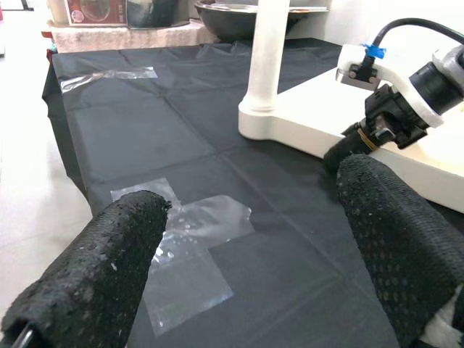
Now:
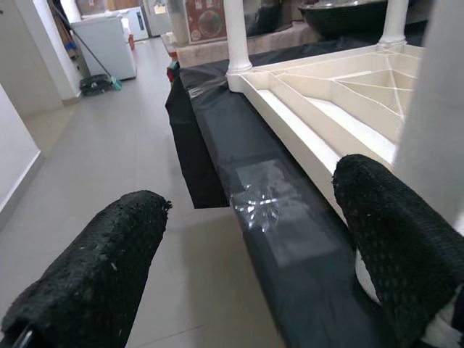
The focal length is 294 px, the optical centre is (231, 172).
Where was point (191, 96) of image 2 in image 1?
[63, 90]
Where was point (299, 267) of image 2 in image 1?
[180, 331]
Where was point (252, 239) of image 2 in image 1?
hidden
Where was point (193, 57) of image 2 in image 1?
[74, 42]
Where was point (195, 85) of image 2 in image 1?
[71, 78]
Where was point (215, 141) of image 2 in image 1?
[88, 154]
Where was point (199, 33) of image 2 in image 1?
[81, 15]
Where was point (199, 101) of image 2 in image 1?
[73, 98]
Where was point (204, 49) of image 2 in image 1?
[88, 34]
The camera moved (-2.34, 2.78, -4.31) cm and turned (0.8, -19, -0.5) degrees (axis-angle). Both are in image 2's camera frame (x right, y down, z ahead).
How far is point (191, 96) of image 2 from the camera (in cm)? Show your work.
Same point in image 1: (63, 90)
Lens distortion: small
Without the rotation = (63, 90) rotated by (-0.8, 19, 0.5) degrees = (176, 103)
Shift in x = 176 - 191 = -15 px
Pixels from centre = 176 - 231 = -55 px
Depth = (focal length * move right - pixels from centre * move ahead) / shift = (294 * (-2.34) - (-55) * (-4.31)) / (-15) = (-687.96 - 237.05) / (-15) = -925.01 / (-15) = 61.7 cm
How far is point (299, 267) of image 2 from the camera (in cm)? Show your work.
Same point in image 1: (180, 331)
Lens distortion: small
Without the rotation = (180, 331) rotated by (-0.8, 19, 0.5) degrees = (277, 336)
Shift in y = 336 - 267 = 69 px
Pixels from centre = 336 - 172 = 164 px
Depth = (focal length * move down - pixels from centre * move ahead) / shift = (294 * 2.78 - 164 * (-4.31)) / 69 = (817.32 - (-706.84)) / 69 = 1524.16 / 69 = 22.1 cm
